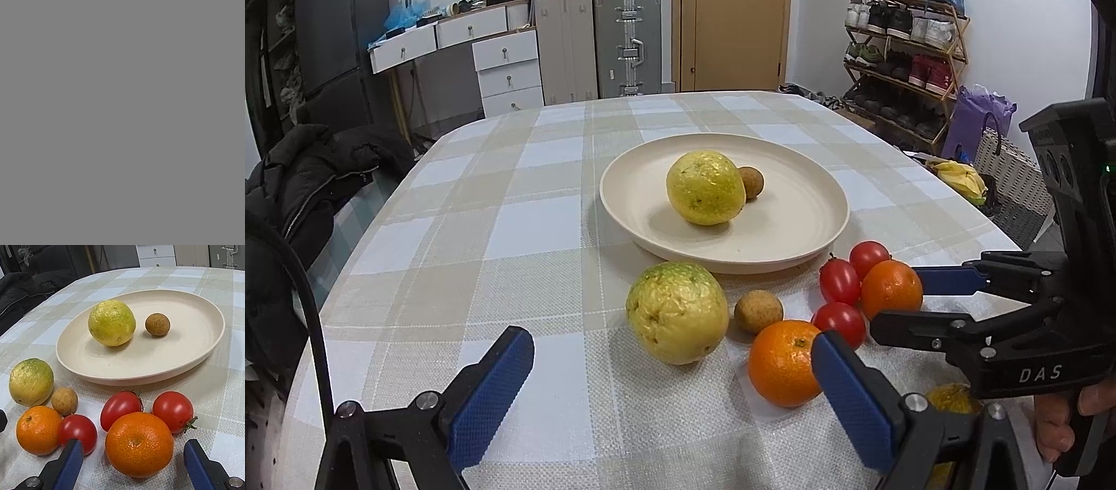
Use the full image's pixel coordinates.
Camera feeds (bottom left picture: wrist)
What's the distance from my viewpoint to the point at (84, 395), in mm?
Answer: 195mm
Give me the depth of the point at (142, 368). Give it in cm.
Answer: 20.3cm
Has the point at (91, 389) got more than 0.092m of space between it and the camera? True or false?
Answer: true
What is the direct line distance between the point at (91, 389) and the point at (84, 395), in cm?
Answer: 1.0cm
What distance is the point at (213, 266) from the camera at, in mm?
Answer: 1520mm
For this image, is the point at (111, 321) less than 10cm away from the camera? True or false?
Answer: false
